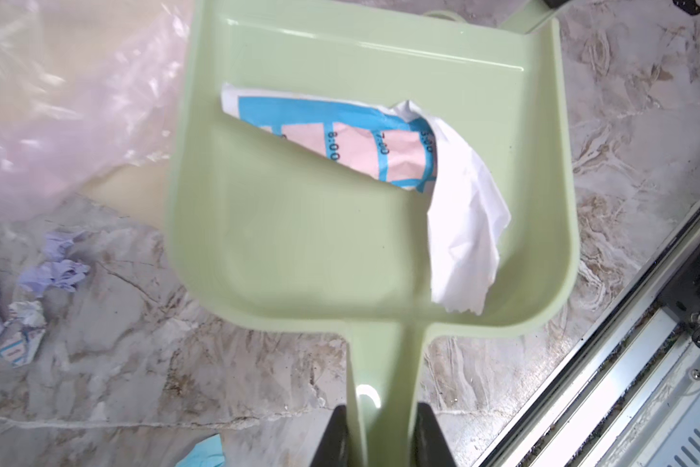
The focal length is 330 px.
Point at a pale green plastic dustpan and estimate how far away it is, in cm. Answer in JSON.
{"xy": [299, 242], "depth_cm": 10.9}
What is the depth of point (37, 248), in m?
0.38
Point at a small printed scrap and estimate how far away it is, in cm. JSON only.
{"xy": [19, 349], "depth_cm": 34.6}
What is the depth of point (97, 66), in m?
0.14
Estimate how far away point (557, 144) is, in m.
0.11
